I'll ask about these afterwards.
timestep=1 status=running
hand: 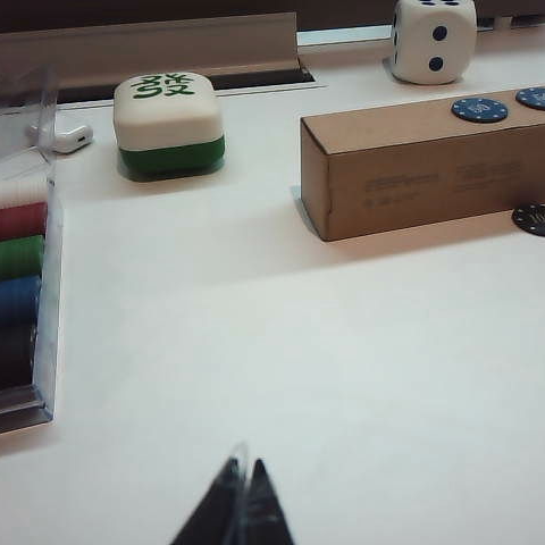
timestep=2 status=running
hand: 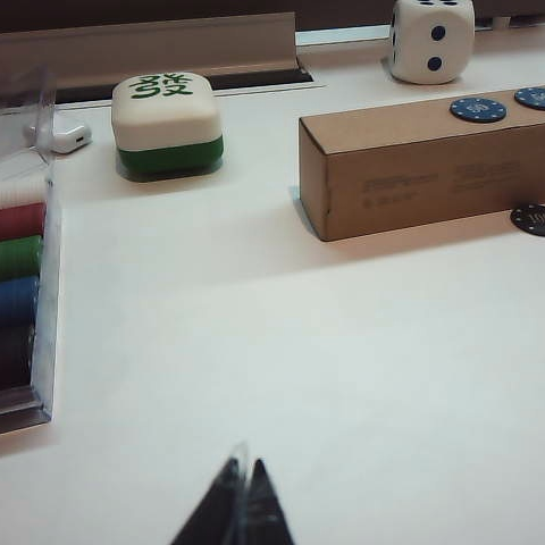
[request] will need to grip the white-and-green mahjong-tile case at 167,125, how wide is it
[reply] Roughly 84 millimetres
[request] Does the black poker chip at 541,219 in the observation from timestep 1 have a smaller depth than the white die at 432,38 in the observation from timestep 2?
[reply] Yes
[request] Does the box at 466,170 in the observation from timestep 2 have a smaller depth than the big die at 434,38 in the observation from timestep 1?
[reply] Yes
